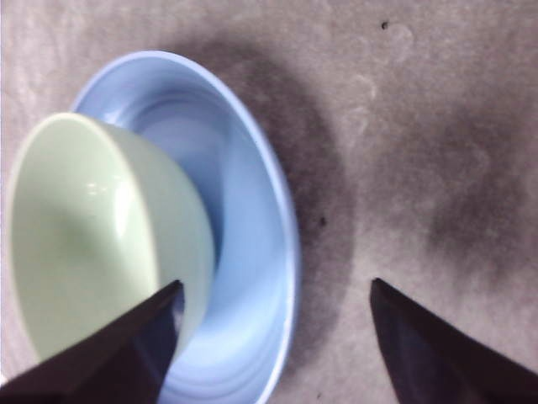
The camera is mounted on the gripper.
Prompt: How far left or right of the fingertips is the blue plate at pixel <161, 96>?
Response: My estimate is 2.5 in left.

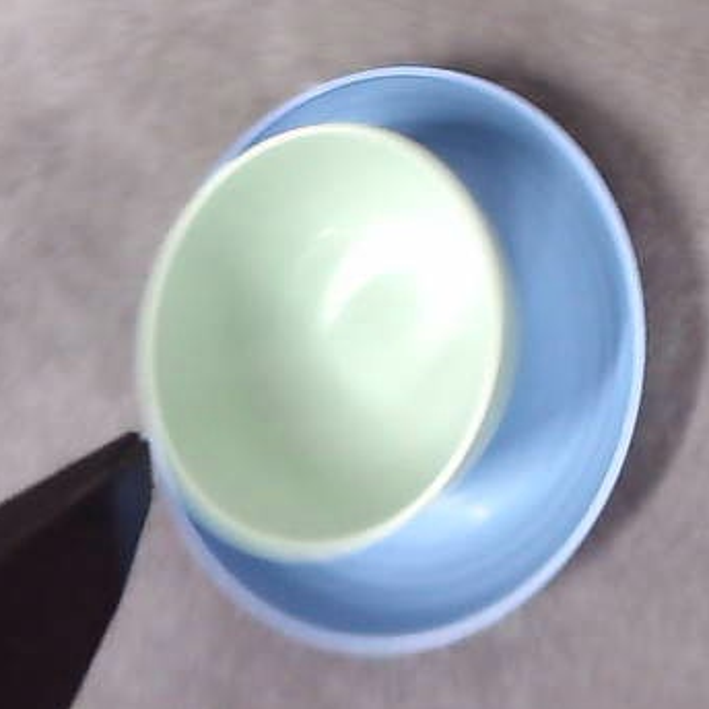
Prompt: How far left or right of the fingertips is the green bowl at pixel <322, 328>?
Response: My estimate is 2.1 in left.

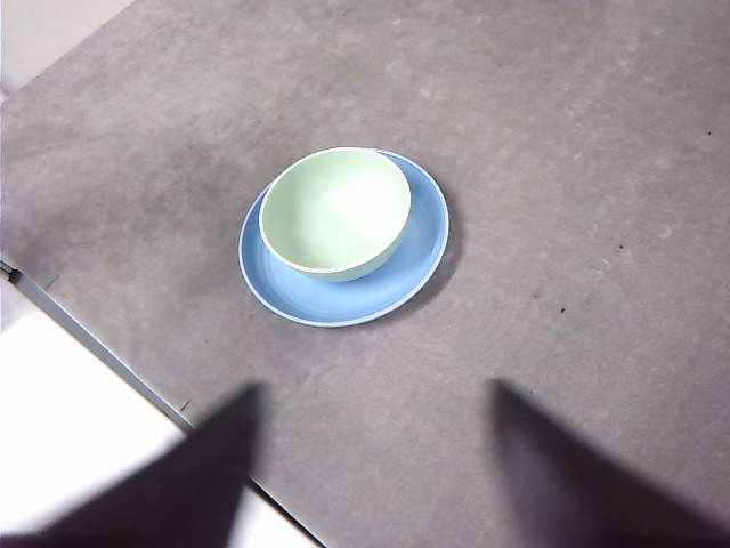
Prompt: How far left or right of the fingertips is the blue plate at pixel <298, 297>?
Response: My estimate is 2.8 in left.

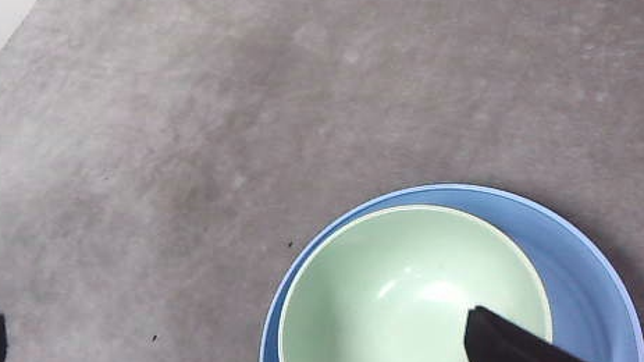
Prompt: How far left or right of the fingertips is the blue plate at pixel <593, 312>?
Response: My estimate is 7.1 in right.

